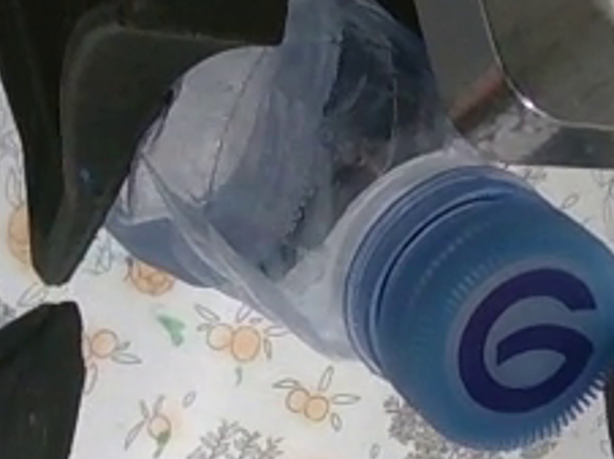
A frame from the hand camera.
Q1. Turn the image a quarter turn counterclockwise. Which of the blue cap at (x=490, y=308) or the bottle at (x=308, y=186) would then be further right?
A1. the blue cap

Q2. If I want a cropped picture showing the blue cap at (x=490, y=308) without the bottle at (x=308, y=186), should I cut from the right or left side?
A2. left

